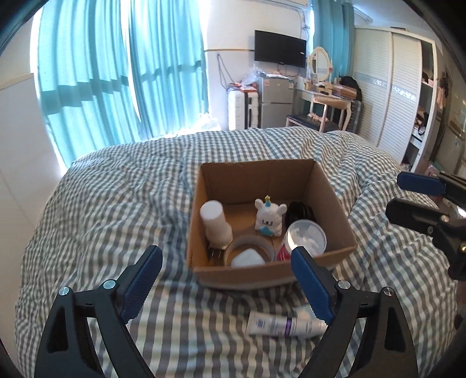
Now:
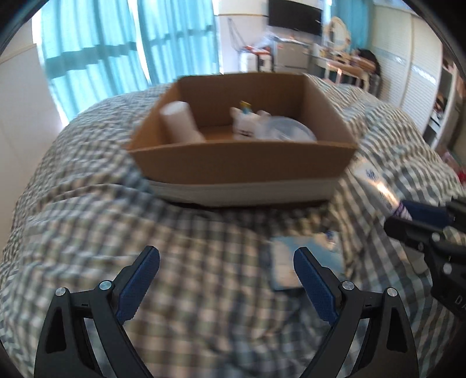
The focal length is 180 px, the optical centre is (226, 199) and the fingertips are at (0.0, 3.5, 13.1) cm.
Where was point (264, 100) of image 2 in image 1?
[277, 182]
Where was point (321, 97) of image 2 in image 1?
[327, 185]
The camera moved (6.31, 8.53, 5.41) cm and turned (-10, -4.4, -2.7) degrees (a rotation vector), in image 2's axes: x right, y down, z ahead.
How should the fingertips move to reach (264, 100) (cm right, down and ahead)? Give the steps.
Match in image 1: (277, 182)
Lens distortion: too large to triangulate
Depth by eye ~ 27.0 cm
Right of the camera ~ 6.7 cm
Down from the camera ~ -17.1 cm
Offset = (right, down, depth) - fingertips = (6.7, -17.1, 27.0) - (0.0, 3.5, 13.1) = (6.7, -20.6, 13.9) cm
If I closed now, would that point be between the fingertips? no
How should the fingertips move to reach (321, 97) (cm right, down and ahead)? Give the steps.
Match in image 1: (327, 185)
Lens distortion: too large to triangulate
Depth by eye ~ 18.2 cm
Right of the camera ~ 12.5 cm
Down from the camera ~ -13.3 cm
Offset = (right, down, depth) - fingertips = (12.5, -13.3, 18.2) - (0.0, 3.5, 13.1) = (12.5, -16.8, 5.1) cm
If I closed now, would that point be between the fingertips? no
